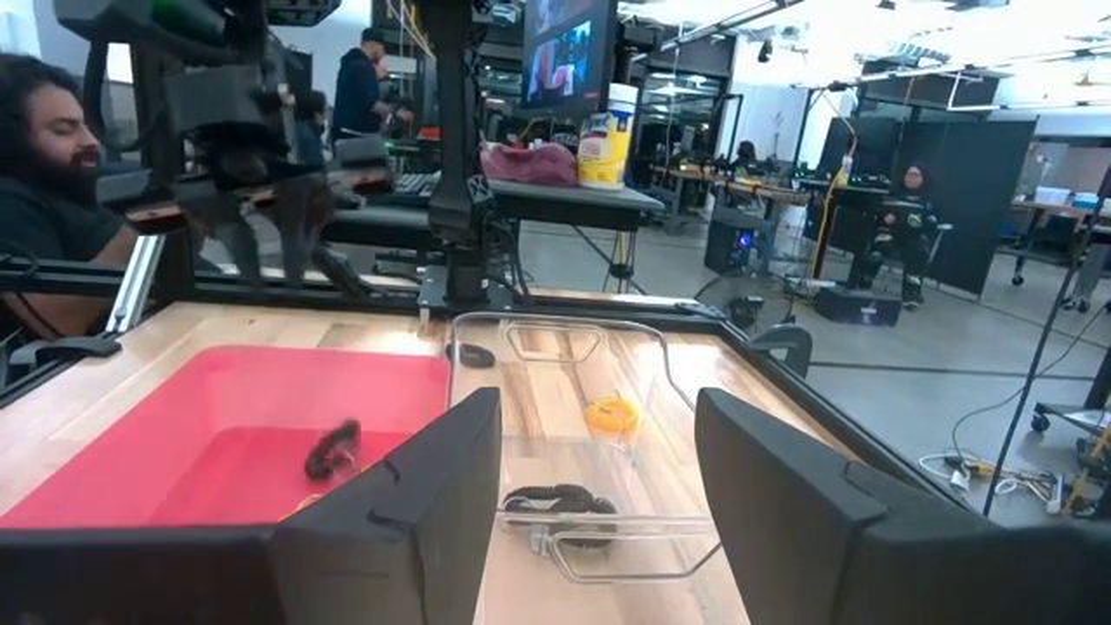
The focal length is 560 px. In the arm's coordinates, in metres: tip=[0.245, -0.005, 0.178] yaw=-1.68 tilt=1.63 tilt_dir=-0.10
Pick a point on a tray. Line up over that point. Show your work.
Tray: pixel (191, 408)
Going straight down, the gripper lands: below the image
Error right in the image ≈ -0.246 m
Error up in the image ≈ 0.260 m
Image right, in the arm's axes = (cos(yaw), sin(yaw)) = (cos(-1.68), sin(-1.68)) = (-0.109, -0.994)
Image up, in the arm's axes = (-sin(yaw), cos(yaw)) = (0.994, -0.109)
Move = error right × image right + error up × image up = -0.246 × (-0.109, -0.994) + 0.260 × (0.994, -0.109) = (0.285, 0.216) m
Goal = tip + move = (0.245, -0.005) + (0.285, 0.216) = (0.530, 0.211) m
Length of the move = √(0.285² + 0.216²) = 0.358 m
Lined up before the move (within 0.02 m)? 0.358 ≥ 0.02, so no
